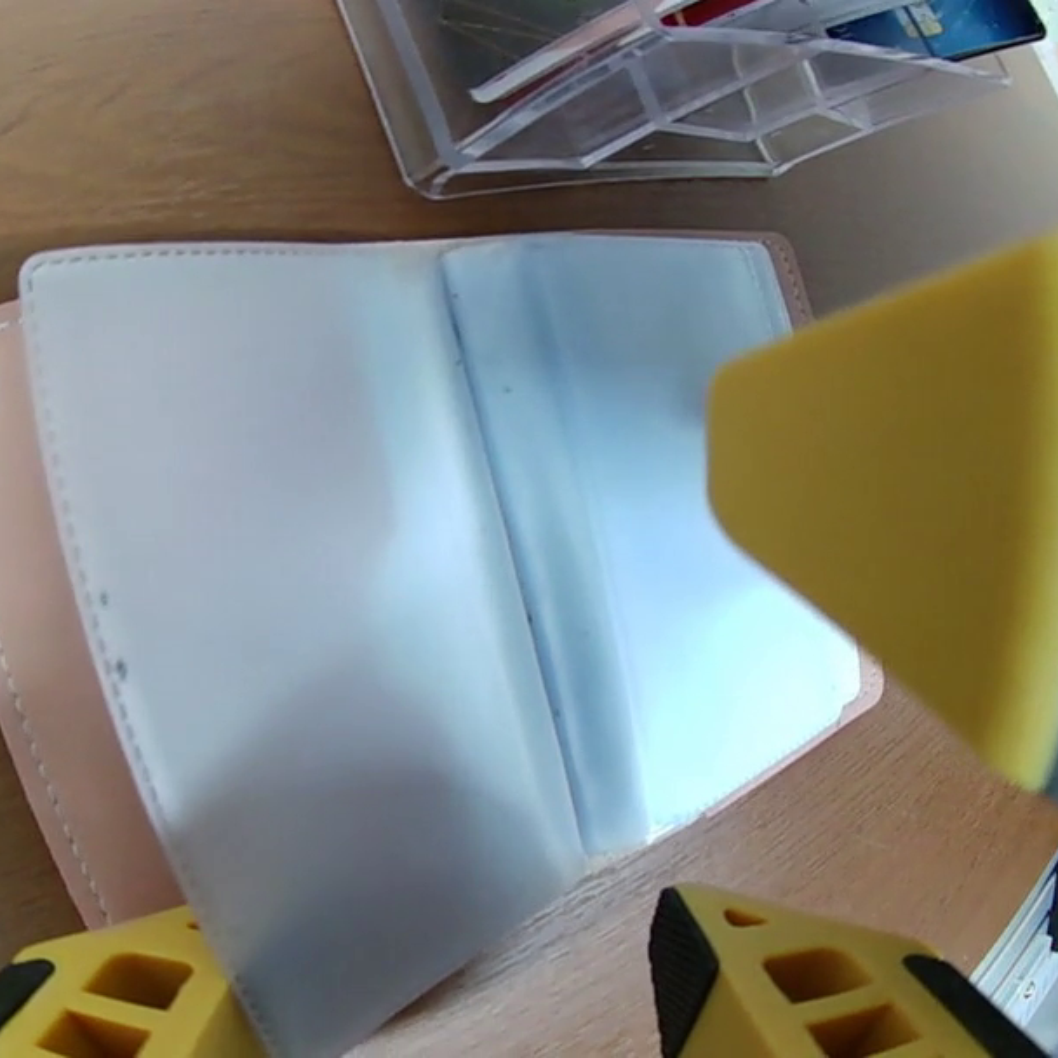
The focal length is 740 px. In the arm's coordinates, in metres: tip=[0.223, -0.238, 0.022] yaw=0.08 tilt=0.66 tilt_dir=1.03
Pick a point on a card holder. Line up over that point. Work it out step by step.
Card holder: pixel (310, 522)
Where the gripper would land: (483, 891)
Offset right in the image: about -0.024 m
Offset up in the image: about 0.051 m
Image right, in the arm's axes = (cos(yaw), sin(yaw)) = (cos(0.08), sin(0.08)) = (0.997, 0.080)
Image up, in the arm's axes = (-sin(yaw), cos(yaw)) = (-0.080, 0.997)
Move = offset right * image right + offset up * image up = -0.024 * (0.997, 0.080) + 0.051 * (-0.080, 0.997) = (-0.028, 0.049) m
New position = tip + move = (0.223, -0.238) + (-0.028, 0.049) = (0.195, -0.189) m
Distance to move = sqrt((-0.028)^2 + 0.049^2) = 0.056 m
Already lined up (within 0.02 m)? 0.056 >= 0.02, so no
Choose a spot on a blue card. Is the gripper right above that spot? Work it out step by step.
Blue card: pixel (938, 26)
Where the gripper would land: (483, 891)
Offset right in the image: about 0.069 m
Offset up in the image: about 0.145 m
Image right, in the arm's axes = (cos(yaw), sin(yaw)) = (cos(0.08), sin(0.08)) = (0.997, 0.080)
Image up, in the arm's axes = (-sin(yaw), cos(yaw)) = (-0.080, 0.997)
Move = offset right * image right + offset up * image up = 0.069 * (0.997, 0.080) + 0.145 * (-0.080, 0.997) = (0.057, 0.150) m
New position = tip + move = (0.223, -0.238) + (0.057, 0.150) = (0.280, -0.088) m
Distance to move = sqrt(0.057^2 + 0.150^2) = 0.160 m
Lined up (within 0.02 m)? 0.160 >= 0.02, so no
